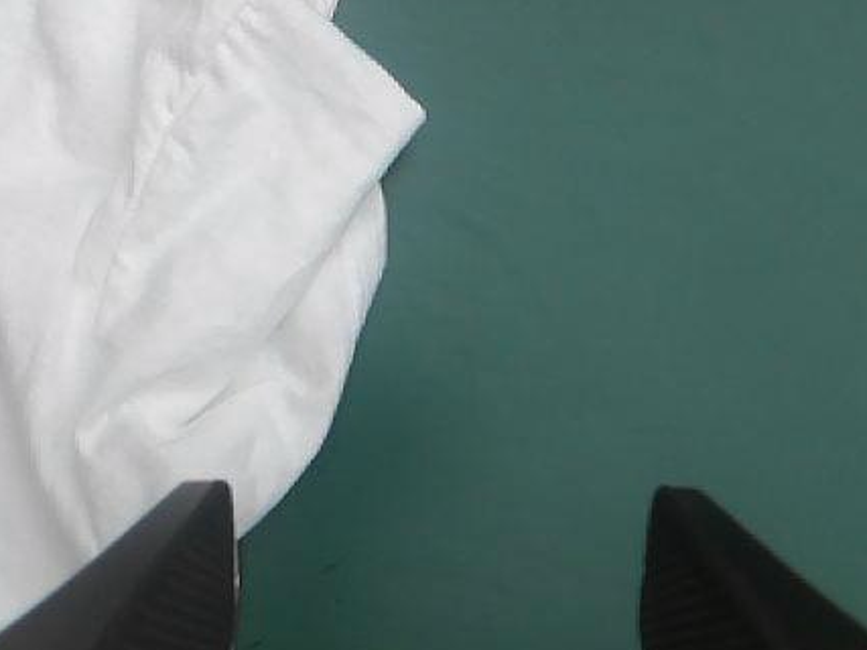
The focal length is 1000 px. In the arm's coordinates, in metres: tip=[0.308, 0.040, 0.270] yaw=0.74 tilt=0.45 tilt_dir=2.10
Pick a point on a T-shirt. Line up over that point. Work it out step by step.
T-shirt: pixel (29, 258)
Spot straight below the gripper: (368, 441)
Gap right in the picture ≈ -0.101 m
Gap up in the picture ≈ 0.053 m
Picture right, in the arm's axes = (cos(yaw), sin(yaw)) = (cos(0.74), sin(0.74)) = (0.738, 0.674)
Picture up, in the arm's axes = (-sin(yaw), cos(yaw)) = (-0.674, 0.738)
Move = gap right × picture right + gap up × picture up = -0.101 × (0.738, 0.674) + 0.053 × (-0.674, 0.738) = (-0.110, -0.029) m
Goal = tip + move = (0.308, 0.040) + (-0.110, -0.029) = (0.198, 0.011) m
Length of the move = √((-0.110)² + (-0.029)²) = 0.114 m
Lined up to begin with (within 0.02 m)? 0.114 ≥ 0.02, so no
